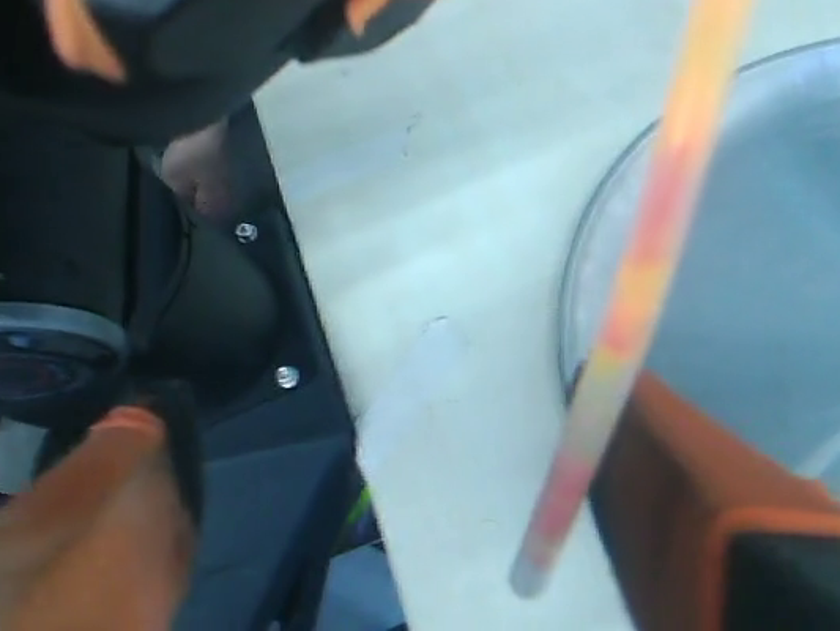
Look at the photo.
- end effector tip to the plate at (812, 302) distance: 241 mm
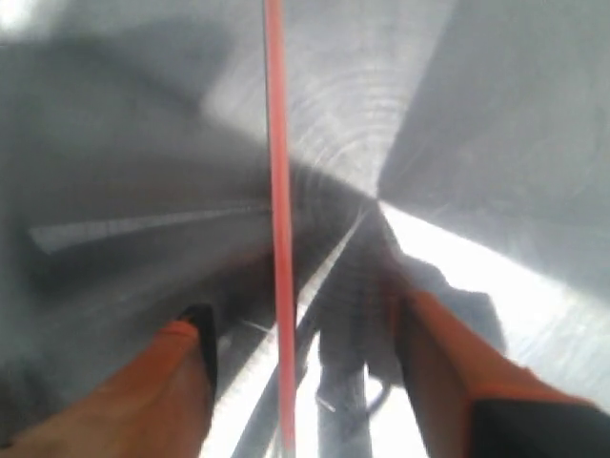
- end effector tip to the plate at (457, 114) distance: 77 mm
